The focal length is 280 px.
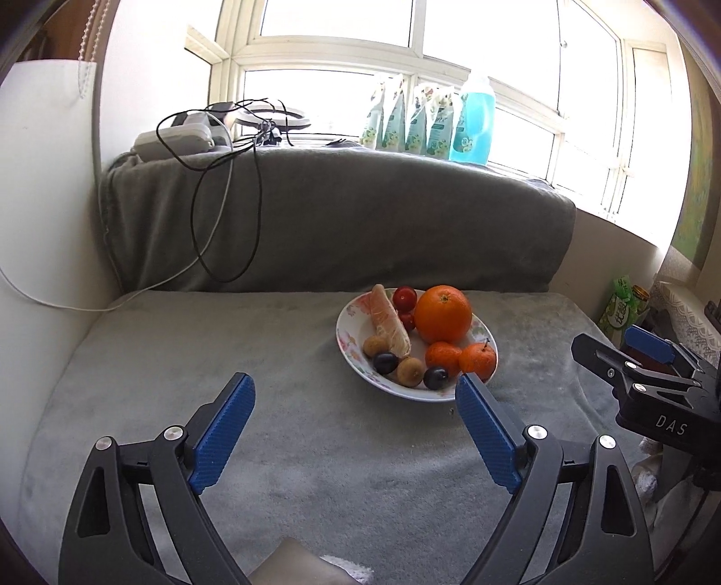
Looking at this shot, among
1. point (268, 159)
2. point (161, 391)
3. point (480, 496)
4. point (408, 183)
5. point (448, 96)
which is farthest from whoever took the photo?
point (448, 96)

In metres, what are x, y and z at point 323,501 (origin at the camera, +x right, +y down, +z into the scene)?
(-0.023, 0.147, 0.161)

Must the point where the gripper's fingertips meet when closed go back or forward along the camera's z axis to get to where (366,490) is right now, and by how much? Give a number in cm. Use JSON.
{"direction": "forward", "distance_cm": 4.1}

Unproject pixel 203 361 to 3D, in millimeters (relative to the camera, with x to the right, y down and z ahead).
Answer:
(-163, 66, 260)

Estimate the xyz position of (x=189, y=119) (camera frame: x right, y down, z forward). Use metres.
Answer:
(-0.248, -0.269, 0.292)

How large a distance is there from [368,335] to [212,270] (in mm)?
246

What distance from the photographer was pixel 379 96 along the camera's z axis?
58.7cm

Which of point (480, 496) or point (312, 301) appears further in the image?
point (312, 301)

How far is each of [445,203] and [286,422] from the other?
34.4 centimetres

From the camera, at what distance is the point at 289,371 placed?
10.55 inches

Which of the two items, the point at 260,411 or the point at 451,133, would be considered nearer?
the point at 260,411

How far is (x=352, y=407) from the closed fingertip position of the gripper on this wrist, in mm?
127

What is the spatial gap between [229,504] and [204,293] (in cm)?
29.4

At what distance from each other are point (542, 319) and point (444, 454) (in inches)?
12.29

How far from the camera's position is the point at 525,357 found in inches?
12.08

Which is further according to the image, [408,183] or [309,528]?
[408,183]

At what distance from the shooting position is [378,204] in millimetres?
357

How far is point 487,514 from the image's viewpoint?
148 mm

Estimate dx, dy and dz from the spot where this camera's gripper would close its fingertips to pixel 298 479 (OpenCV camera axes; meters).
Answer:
(-0.043, 0.102, 0.045)

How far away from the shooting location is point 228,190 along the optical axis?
0.309 metres

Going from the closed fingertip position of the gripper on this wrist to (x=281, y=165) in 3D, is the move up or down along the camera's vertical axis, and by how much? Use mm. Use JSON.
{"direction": "up", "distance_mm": 200}

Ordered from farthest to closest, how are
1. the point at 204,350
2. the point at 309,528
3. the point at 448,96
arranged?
the point at 448,96, the point at 204,350, the point at 309,528

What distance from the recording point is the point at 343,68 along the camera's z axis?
2.590 ft

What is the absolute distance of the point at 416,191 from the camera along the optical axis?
0.354 m

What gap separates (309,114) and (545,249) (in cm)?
95.4

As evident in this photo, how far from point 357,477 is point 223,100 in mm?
1145

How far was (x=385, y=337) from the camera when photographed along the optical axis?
295 mm
